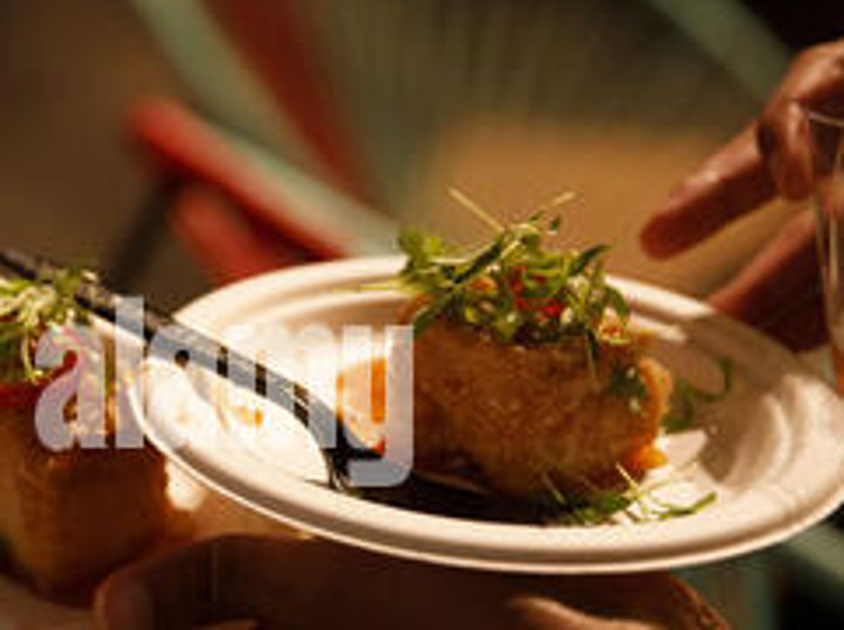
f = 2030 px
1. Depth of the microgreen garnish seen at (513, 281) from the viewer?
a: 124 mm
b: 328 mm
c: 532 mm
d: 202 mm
c: 532 mm
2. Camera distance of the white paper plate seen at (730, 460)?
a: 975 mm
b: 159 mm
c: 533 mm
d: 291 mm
c: 533 mm
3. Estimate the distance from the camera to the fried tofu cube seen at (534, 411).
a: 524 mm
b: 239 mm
a: 524 mm
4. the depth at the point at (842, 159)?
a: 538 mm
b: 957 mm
a: 538 mm
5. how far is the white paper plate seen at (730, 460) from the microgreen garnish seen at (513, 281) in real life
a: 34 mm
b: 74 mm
b: 74 mm
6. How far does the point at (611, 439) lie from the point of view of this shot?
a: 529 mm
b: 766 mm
a: 529 mm
